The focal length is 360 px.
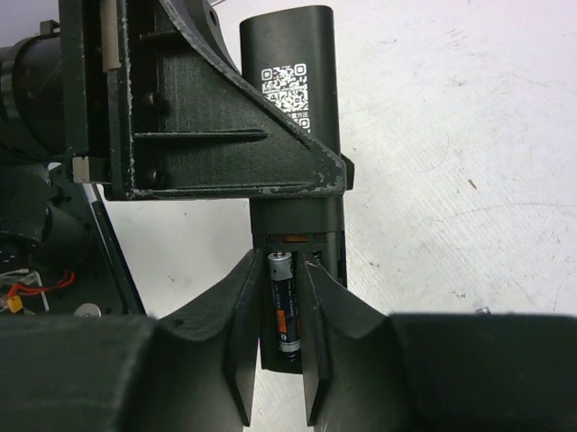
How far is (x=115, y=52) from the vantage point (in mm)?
130

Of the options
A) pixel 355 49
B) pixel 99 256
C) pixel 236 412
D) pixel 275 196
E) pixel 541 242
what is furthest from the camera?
pixel 355 49

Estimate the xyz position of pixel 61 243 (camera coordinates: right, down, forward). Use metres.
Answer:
(-0.212, 0.027, 0.332)

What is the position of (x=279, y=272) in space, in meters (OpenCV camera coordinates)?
(-0.003, 0.023, 0.143)

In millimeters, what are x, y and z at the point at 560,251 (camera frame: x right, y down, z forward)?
(251, 34, 322)

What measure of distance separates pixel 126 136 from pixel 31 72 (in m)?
0.060

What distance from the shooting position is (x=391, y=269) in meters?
0.334

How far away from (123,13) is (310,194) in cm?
9.7

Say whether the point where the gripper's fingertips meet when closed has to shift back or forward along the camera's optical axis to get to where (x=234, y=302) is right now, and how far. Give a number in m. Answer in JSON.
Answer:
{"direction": "back", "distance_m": 0.060}

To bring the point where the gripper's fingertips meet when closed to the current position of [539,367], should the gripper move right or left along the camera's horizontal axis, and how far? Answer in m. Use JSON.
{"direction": "right", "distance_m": 0.025}

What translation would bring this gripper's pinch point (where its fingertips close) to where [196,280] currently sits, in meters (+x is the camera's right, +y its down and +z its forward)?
(-0.087, 0.047, 0.204)

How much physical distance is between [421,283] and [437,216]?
0.229 feet

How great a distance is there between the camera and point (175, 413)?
0.124ft

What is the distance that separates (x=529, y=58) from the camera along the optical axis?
398mm

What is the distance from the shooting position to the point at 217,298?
0.303ft

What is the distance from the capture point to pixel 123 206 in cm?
39.2

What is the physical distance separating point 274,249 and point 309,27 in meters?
0.090

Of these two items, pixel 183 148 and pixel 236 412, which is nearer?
pixel 236 412

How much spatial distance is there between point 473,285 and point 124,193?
306 mm

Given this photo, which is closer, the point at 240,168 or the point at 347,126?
the point at 240,168

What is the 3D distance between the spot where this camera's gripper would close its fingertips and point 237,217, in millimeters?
228

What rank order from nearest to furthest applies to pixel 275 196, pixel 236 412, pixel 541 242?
pixel 236 412 < pixel 275 196 < pixel 541 242

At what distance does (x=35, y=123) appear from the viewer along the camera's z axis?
0.509ft

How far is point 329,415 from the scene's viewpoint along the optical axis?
61 millimetres

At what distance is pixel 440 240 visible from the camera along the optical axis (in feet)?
1.110

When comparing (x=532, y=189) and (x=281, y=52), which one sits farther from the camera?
(x=532, y=189)

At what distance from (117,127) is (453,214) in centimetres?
31.3
